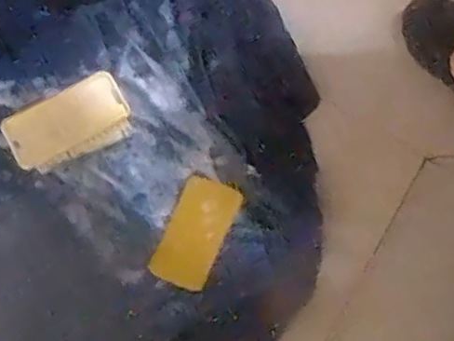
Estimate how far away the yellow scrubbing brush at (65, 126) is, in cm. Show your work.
Edge pixels: (12, 153), (124, 97)
Actual size across the line of sight ≈ 11.6 cm
Apparent size = sqrt((124 - 12)^2 + (153 - 97)^2) = 125 px
Focal length ≈ 610 px
Distance from the camera = focal length * actual size / apparent size = 610 * 11.6 / 125 = 56.6 cm
